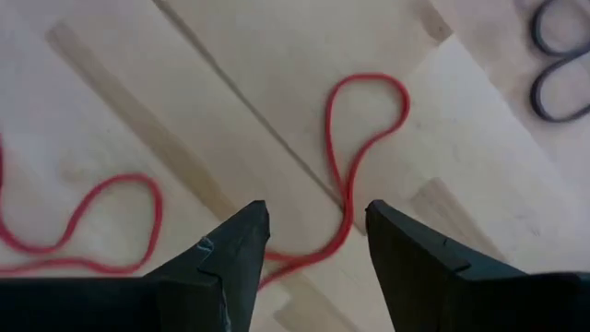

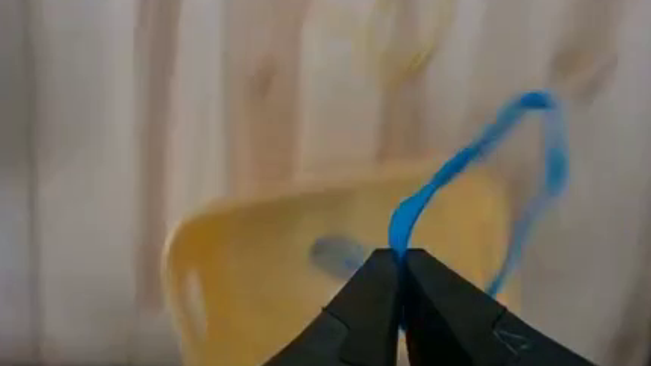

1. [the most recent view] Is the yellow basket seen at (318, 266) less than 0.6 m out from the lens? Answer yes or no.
Yes
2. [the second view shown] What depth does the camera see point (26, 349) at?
About 0.299 m
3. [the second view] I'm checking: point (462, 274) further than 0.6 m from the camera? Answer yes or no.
No
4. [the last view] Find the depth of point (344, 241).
About 0.284 m
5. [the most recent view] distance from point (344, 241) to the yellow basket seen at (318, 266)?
About 0.022 m
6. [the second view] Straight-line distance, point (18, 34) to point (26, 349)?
About 0.180 m
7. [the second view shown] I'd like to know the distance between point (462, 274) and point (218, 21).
About 0.200 m
